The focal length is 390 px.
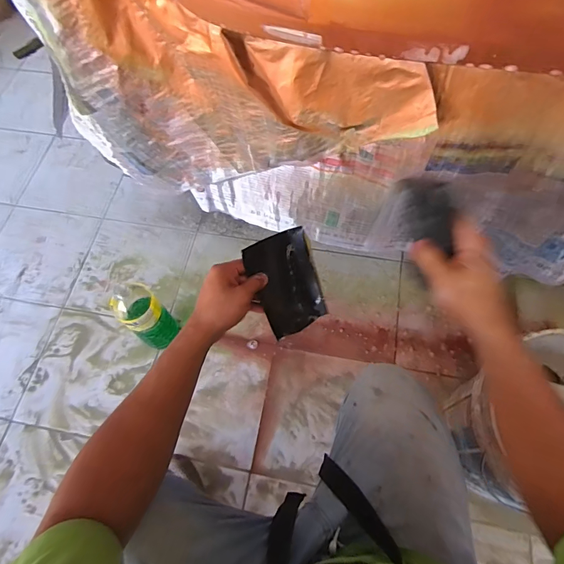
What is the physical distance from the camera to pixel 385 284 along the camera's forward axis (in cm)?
109.5

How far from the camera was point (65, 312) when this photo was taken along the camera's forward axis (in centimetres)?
109.6

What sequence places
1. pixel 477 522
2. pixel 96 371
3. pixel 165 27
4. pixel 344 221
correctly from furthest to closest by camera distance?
pixel 96 371 > pixel 477 522 > pixel 344 221 > pixel 165 27

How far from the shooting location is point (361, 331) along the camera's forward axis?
1025mm

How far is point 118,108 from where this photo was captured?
1.748 feet

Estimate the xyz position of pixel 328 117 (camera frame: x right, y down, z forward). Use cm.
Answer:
(5.7, -20.5, 48.5)

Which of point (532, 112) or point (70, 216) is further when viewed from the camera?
point (70, 216)

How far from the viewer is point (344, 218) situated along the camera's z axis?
2.137 ft

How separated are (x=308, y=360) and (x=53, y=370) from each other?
68.2 cm

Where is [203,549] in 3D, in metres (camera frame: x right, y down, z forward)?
(-0.093, 0.320, 0.467)

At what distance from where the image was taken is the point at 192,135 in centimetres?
57.5

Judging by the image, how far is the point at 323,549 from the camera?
0.499 metres

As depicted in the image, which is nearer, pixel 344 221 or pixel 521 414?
pixel 521 414

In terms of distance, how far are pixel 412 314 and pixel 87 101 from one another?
868mm

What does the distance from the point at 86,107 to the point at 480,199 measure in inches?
22.91

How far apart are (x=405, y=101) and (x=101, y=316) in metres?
0.958

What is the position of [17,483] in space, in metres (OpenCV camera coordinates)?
(-0.643, 0.490, 0.948)

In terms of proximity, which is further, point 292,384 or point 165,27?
point 292,384

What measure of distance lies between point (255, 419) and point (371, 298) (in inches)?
17.41

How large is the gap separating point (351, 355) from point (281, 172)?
556 millimetres

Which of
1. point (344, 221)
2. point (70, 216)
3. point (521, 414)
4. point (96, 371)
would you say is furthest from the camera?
point (70, 216)

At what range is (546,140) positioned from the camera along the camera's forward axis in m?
0.466

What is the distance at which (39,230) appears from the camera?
123.7 centimetres
